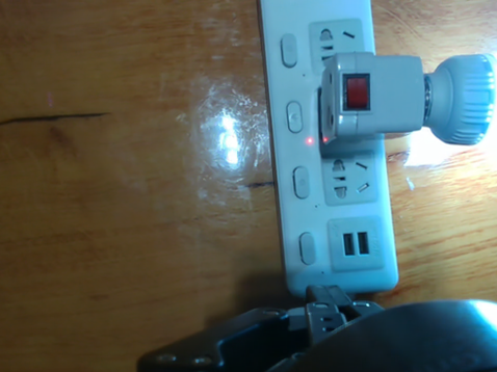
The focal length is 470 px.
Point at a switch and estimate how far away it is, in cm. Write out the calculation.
Location: (301, 175)
Opposite edges: (300, 166), (302, 198)
Size in pixels = √((302 - 300)² + (198 - 166)²) = 32 px
Actual size ≈ 2.0 cm
Distance from the camera = focal length × actual size / size in pixels = 470 × 2.0 / 32 = 29.4 cm
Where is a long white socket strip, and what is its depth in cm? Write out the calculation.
Location: (337, 232)
Opposite edges: (272, 150), (382, 139)
Size in pixels = √((382 - 272)² + (150 - 139)²) = 111 px
Actual size ≈ 7.0 cm
Distance from the camera = focal length × actual size / size in pixels = 470 × 7.0 / 111 = 29.6 cm
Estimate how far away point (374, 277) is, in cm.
29.6
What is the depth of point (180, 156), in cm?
33.0
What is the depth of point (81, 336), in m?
0.327
